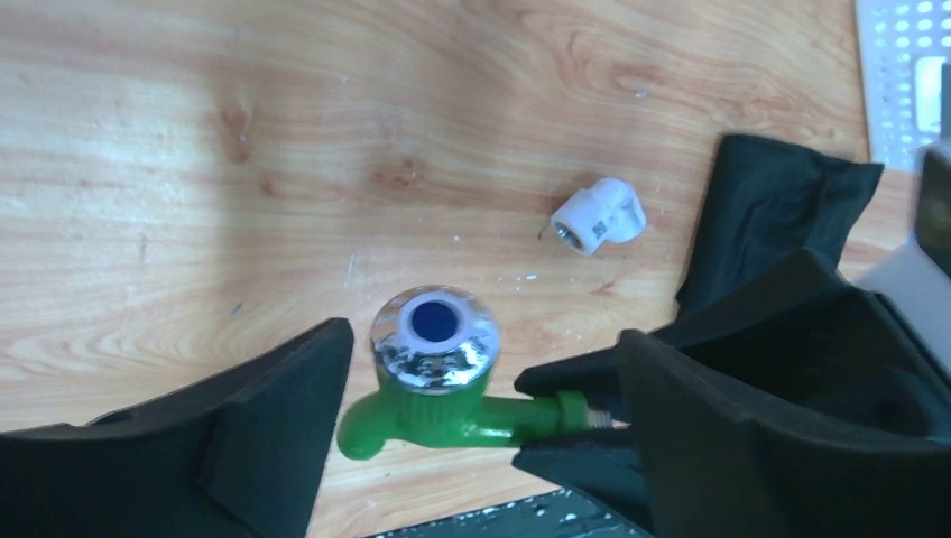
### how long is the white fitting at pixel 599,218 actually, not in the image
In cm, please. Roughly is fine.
It measures roughly 6 centimetres.

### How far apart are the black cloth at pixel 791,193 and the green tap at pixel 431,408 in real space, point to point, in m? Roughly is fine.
Straight line: 0.43 metres.

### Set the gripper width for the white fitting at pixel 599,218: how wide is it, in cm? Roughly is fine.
About 4 centimetres.

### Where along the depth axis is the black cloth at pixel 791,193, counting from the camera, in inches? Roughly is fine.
It's 18 inches away.

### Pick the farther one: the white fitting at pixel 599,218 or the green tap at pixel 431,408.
I'd go with the white fitting.

